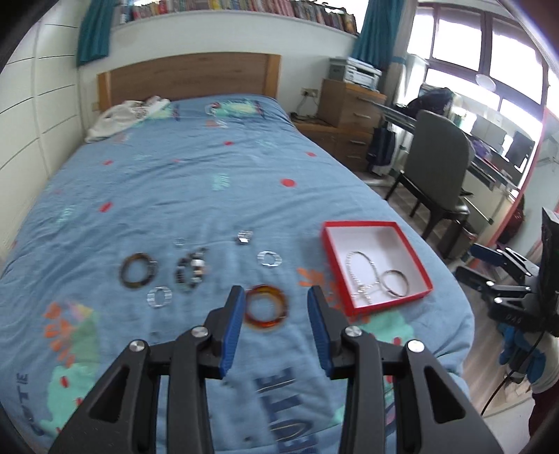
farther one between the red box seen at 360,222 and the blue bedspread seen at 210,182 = blue bedspread
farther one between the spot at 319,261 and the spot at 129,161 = spot at 129,161
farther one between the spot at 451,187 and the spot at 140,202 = spot at 451,187
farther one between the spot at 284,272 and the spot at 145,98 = spot at 145,98
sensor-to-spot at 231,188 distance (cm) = 58
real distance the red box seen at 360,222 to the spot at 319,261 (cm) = 14
